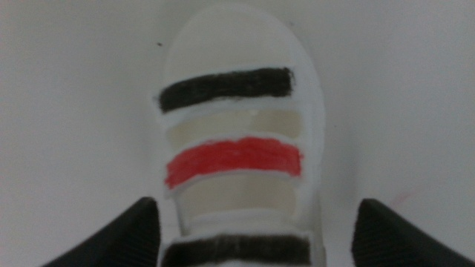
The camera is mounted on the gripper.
the shoe offset above or below gripper aim (wrist camera):
3.8 cm up
end effector lateral offset to the shoe:
0.6 cm to the left
distance from camera to the shoe:
9.0 cm
